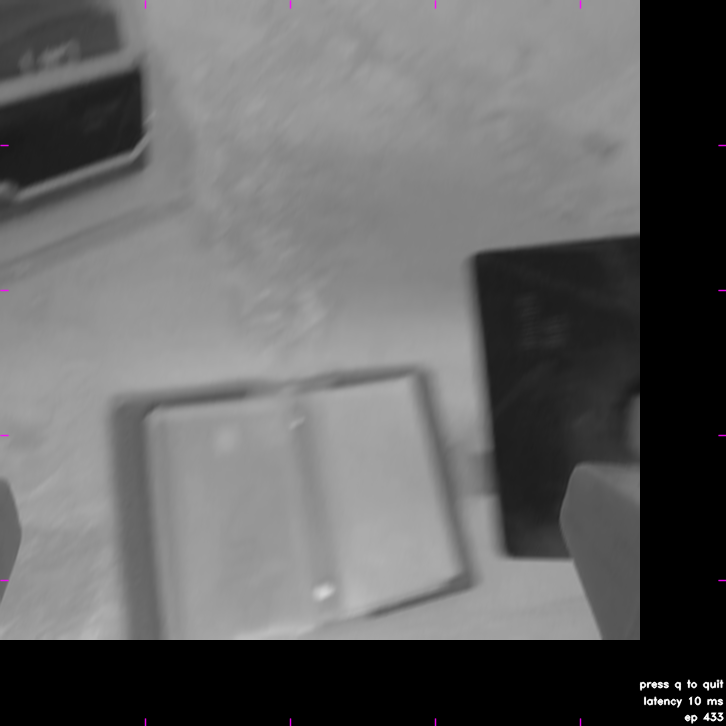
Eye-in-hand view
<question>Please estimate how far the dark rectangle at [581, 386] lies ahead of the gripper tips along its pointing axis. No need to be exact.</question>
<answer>About 55mm.</answer>
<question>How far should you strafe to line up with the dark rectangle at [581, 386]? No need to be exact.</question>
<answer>80mm to the right.</answer>
